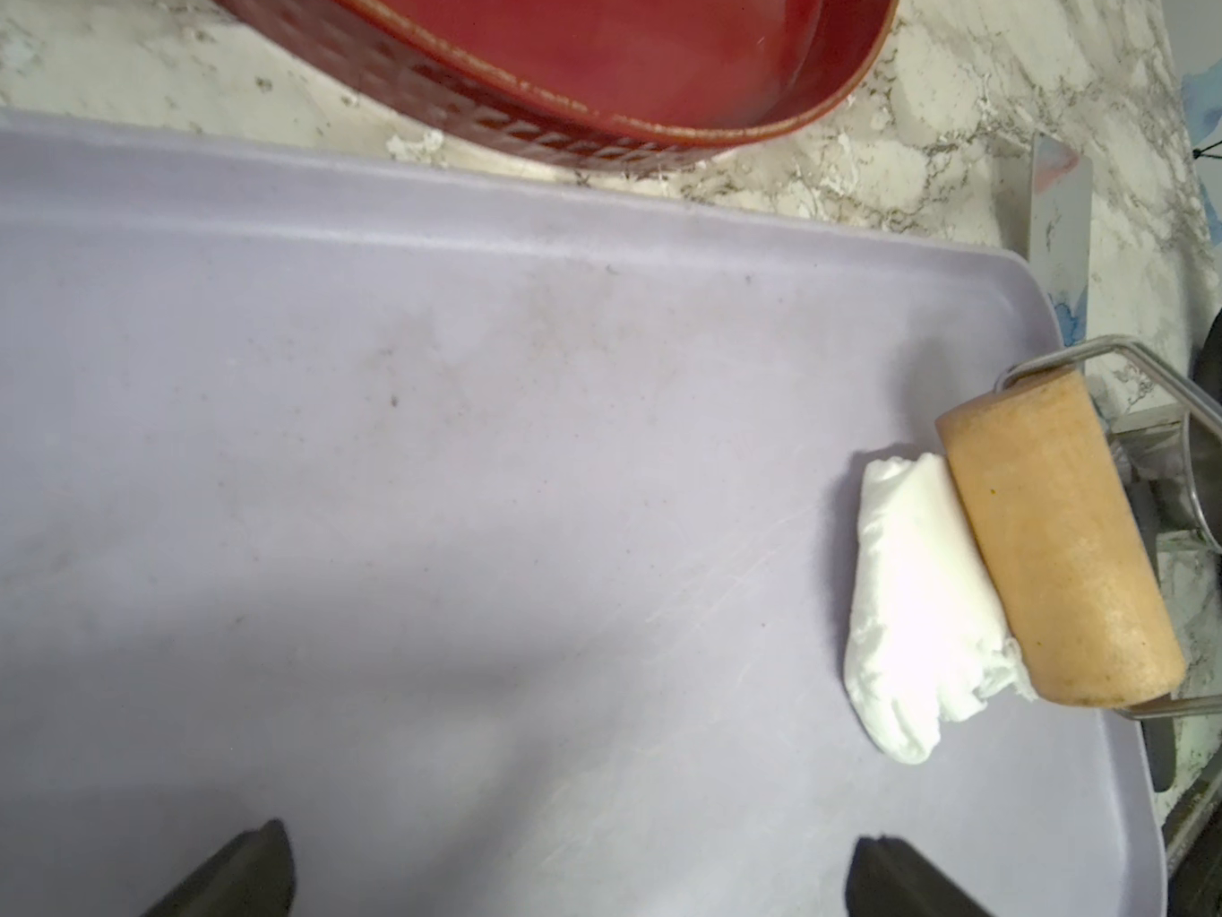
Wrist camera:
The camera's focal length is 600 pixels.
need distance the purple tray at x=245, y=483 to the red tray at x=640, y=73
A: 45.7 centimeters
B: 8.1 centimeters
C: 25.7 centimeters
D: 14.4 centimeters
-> D
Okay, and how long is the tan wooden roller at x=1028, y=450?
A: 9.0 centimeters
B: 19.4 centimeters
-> A
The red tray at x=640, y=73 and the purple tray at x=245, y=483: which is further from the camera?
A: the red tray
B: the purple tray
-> A
